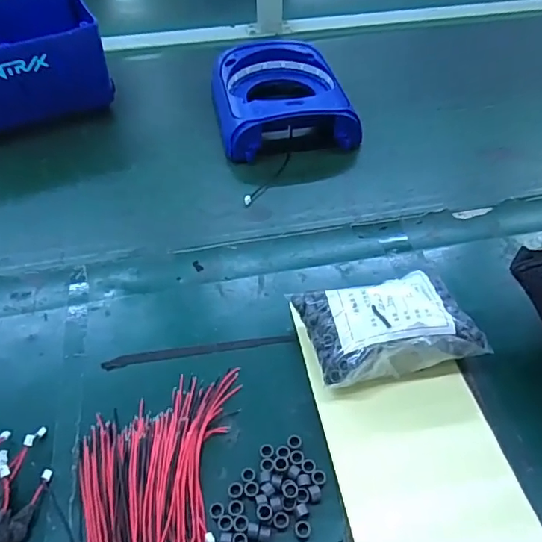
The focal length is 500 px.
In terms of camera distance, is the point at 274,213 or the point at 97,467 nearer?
the point at 97,467

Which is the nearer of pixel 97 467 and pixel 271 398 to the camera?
pixel 97 467

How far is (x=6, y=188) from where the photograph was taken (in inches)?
22.75

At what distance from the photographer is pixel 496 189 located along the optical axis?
56.4 cm

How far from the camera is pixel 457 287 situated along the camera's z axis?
1.538 feet

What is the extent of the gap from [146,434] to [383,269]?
0.266 meters

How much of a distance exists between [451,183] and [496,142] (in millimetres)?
131

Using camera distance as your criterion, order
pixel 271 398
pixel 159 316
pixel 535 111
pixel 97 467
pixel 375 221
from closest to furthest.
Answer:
1. pixel 97 467
2. pixel 271 398
3. pixel 159 316
4. pixel 375 221
5. pixel 535 111

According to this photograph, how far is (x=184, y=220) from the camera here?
539 mm

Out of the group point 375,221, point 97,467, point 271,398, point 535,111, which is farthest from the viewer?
point 535,111

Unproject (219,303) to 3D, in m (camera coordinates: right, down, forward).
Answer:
(-0.047, 0.030, 0.460)

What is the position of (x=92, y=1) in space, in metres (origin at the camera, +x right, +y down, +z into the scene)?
(-0.415, -0.629, 1.164)

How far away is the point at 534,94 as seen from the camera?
732mm

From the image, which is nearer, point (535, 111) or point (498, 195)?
point (498, 195)

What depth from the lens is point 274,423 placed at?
1.234 ft

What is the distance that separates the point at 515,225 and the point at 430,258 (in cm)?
10.8

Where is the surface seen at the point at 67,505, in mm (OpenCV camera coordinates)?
(-138, 158, 340)

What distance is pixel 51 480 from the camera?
0.349 meters

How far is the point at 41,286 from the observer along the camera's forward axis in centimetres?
47.7

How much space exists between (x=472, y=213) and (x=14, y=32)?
24.27 inches

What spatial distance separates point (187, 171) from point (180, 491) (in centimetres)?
37.4

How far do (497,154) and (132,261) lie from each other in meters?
0.467

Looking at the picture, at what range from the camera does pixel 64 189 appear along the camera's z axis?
576 millimetres
